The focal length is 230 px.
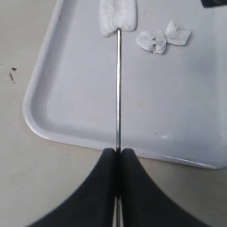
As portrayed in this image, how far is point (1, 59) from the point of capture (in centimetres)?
21.1

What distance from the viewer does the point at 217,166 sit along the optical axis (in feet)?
0.658

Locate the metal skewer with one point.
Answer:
(118, 94)

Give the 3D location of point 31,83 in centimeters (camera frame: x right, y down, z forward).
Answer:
(-7.0, -2.6, 20.0)

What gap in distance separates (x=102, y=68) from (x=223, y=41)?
0.460 ft

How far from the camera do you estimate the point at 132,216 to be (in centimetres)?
6.5

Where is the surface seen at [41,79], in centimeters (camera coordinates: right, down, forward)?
(-6.3, -3.0, 20.5)

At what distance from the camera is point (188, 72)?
235 mm

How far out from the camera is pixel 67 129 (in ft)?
0.651

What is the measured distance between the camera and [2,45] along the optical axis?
21.6 cm

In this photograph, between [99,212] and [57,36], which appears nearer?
[99,212]

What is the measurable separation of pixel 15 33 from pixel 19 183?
13.6 centimetres

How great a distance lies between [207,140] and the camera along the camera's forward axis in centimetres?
21.1

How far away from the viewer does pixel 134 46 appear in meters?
0.235

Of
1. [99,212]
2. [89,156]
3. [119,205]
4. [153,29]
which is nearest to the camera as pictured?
[99,212]

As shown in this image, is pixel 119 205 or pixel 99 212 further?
pixel 119 205

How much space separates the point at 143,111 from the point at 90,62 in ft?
0.229
